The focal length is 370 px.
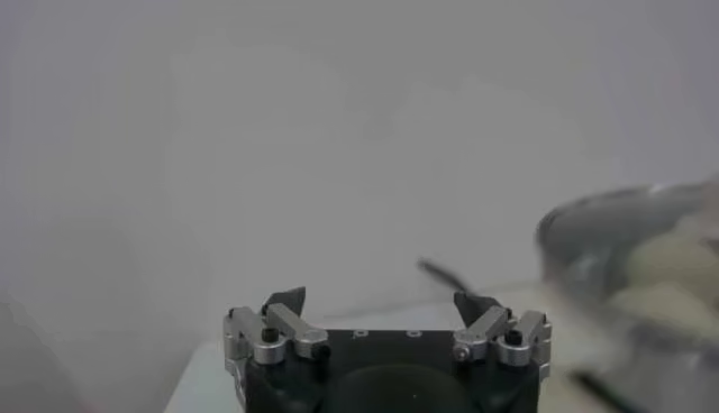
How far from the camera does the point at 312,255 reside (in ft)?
1.858

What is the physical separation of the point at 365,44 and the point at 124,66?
0.296m

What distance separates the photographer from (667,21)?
504 mm

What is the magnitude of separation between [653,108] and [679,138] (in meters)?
0.073

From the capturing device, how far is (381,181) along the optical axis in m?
0.541

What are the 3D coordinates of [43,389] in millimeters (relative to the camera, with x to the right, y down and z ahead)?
(-519, 297, 598)

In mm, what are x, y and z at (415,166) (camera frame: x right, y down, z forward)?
(79, -61, 543)

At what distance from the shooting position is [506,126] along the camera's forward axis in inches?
21.22

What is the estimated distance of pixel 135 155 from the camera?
48.5 centimetres

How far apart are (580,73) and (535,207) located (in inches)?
8.08

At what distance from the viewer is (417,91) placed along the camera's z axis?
1.664 ft

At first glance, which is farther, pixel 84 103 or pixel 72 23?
pixel 84 103

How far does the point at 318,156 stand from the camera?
0.513 metres

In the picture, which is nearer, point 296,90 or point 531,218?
point 296,90

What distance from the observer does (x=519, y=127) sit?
542mm

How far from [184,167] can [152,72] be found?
12.3 centimetres

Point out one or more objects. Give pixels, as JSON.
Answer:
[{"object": "blurred steamer", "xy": [629, 253]}]

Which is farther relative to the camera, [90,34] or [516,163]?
[516,163]
